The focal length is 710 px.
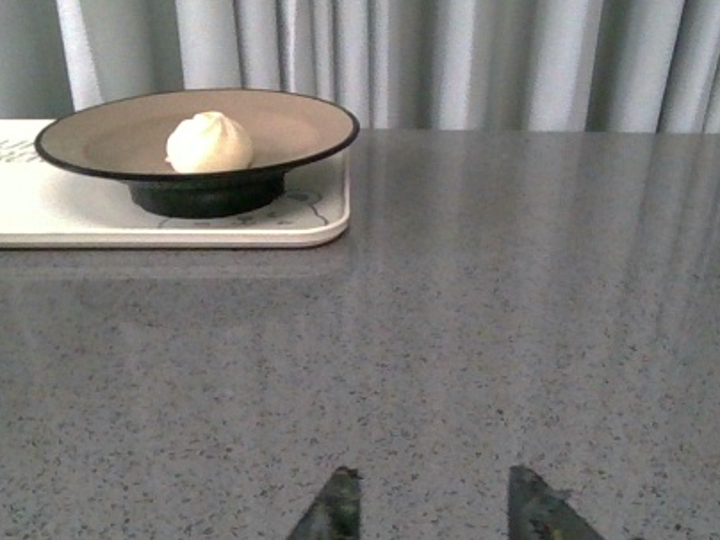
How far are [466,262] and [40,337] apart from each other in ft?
0.807

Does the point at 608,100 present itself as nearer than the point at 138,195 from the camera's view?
No

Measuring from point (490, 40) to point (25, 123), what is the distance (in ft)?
1.514

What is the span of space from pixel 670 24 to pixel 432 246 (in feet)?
1.288

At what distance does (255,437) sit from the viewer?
285mm

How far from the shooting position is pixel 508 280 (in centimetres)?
41.8

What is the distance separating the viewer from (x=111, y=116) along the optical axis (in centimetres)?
58.0

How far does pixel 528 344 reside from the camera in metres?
0.353

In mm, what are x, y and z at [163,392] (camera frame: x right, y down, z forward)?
(-88, 55, 313)

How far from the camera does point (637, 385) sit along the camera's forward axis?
0.321m

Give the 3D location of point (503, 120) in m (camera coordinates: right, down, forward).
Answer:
(0.150, -0.155, 0.754)

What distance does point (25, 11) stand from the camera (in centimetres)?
70.5

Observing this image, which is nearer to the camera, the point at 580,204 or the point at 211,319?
the point at 211,319

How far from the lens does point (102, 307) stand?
1.261 ft

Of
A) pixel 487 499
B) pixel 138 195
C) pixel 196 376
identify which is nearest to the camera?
pixel 487 499

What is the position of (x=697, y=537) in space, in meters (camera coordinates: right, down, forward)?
(0.117, 0.093, 0.238)

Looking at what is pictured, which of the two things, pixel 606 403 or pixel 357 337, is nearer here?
pixel 606 403

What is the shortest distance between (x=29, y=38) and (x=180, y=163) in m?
0.343

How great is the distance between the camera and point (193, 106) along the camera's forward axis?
2.040 feet

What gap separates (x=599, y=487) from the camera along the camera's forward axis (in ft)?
0.855

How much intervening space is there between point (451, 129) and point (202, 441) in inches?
20.85

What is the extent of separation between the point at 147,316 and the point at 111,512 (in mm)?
147

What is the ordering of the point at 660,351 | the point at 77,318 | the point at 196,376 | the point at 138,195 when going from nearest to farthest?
the point at 196,376 < the point at 660,351 < the point at 77,318 < the point at 138,195
